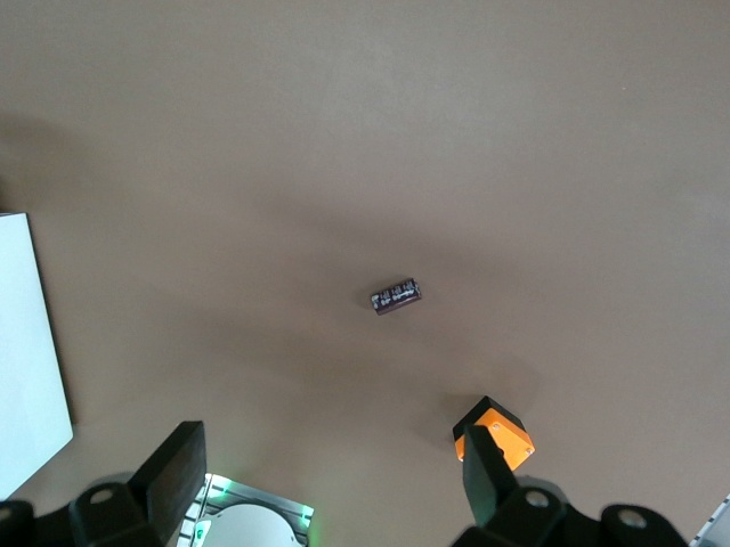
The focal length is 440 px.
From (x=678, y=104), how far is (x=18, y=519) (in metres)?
0.66

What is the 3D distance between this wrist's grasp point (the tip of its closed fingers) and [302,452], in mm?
571

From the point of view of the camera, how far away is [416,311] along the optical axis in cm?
60.7

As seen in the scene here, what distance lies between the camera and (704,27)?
491mm

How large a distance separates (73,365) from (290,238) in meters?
0.40

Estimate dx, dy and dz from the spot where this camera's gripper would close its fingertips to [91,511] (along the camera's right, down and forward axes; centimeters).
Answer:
(-5.3, -0.5, -6.3)

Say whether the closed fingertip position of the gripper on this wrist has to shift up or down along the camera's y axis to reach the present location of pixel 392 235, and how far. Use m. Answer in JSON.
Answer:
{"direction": "up", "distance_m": 0.112}

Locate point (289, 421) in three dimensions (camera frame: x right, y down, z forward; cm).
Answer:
(-12.0, 22.1, 66.8)

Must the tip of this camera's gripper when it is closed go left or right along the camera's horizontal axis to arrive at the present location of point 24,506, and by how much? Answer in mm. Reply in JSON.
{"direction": "left", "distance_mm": 78}

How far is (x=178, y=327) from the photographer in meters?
0.63

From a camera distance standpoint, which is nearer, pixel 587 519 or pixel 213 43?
pixel 587 519

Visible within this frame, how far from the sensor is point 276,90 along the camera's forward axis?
533 mm

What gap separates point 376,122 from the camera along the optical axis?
538 millimetres

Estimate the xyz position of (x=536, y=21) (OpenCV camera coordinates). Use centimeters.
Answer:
(19.2, -29.0, 49.8)

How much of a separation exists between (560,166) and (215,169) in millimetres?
434

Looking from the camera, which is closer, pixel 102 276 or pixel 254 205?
pixel 254 205

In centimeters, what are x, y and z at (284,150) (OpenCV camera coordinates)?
(-10.5, -15.6, 55.3)

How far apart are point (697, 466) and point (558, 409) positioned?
0.24 metres

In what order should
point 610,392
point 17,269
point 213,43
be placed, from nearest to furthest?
point 213,43 → point 17,269 → point 610,392

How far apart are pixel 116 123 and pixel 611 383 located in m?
0.75

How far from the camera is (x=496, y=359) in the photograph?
0.62 m

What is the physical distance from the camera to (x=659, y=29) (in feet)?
1.62

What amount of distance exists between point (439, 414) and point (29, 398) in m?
0.57

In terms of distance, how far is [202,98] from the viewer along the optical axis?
1.771ft

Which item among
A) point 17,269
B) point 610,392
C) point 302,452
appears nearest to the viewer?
point 17,269

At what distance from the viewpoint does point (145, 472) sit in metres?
0.12

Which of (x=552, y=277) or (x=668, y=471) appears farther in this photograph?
(x=668, y=471)
